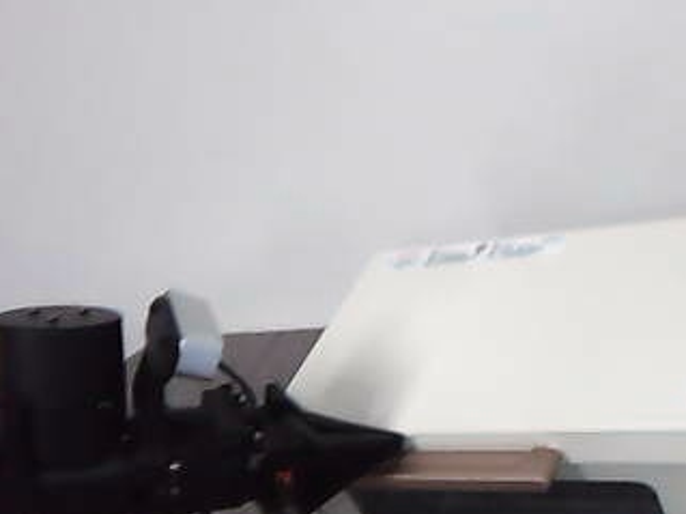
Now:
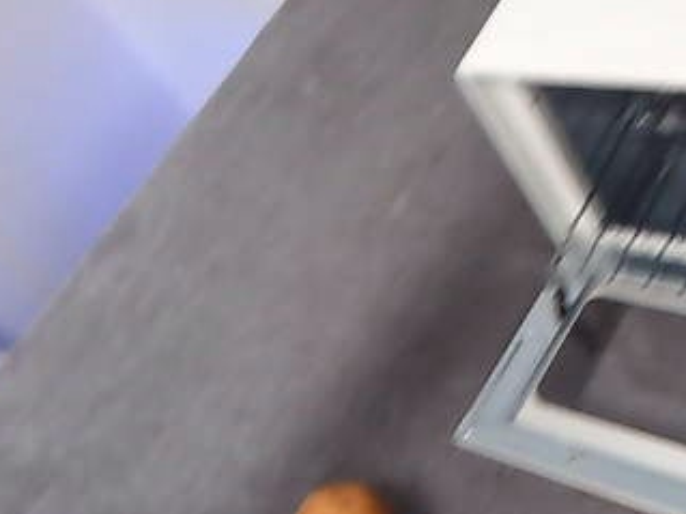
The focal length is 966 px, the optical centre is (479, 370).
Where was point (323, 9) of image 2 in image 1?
hidden
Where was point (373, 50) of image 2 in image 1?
hidden
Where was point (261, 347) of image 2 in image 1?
out of view
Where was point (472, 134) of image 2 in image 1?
hidden
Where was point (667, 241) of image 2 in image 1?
out of view
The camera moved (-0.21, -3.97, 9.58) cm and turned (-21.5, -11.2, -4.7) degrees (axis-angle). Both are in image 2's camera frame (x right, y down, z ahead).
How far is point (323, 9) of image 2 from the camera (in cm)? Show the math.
Same point in image 1: hidden, so can't triangulate
Depth ~ 102.5 cm
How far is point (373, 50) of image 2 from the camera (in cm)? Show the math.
Same point in image 1: hidden, so can't triangulate
Depth ~ 94.7 cm
